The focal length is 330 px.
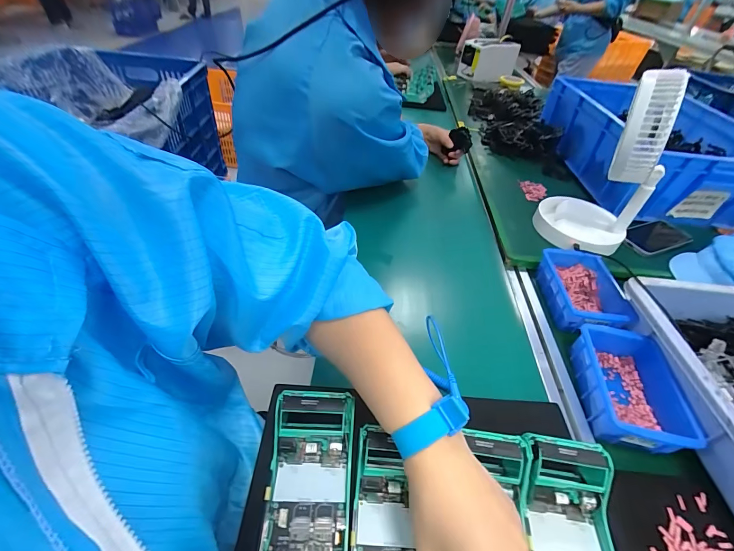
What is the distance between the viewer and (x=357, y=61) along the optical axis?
0.449 metres

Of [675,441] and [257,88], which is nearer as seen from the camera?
[675,441]

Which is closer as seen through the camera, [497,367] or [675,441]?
[675,441]

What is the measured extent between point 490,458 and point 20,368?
331 mm

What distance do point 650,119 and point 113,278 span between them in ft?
2.066

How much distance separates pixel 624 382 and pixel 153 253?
0.552 metres

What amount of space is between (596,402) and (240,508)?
16.23 inches

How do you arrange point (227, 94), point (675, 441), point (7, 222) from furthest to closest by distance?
point (227, 94)
point (675, 441)
point (7, 222)

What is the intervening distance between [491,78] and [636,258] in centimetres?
107.6

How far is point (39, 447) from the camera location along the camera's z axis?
14.1 centimetres

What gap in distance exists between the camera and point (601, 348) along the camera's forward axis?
46.8 cm

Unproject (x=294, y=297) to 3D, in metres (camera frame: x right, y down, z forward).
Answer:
(-0.064, 0.019, 0.290)

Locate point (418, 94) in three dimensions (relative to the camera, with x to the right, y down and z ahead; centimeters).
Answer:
(16.9, -59.2, 109.3)

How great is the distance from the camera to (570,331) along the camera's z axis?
49.6 centimetres

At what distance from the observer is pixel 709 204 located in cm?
64.5

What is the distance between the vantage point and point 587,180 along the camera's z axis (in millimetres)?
787

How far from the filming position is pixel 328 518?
302mm

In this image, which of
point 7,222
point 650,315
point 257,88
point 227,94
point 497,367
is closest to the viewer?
point 7,222

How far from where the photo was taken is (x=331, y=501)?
31.3 cm

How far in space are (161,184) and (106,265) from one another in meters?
0.051

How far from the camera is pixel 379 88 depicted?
0.478 metres

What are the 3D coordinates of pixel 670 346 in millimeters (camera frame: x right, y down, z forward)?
(366, 86, 404)

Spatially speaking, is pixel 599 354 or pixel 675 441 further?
pixel 599 354
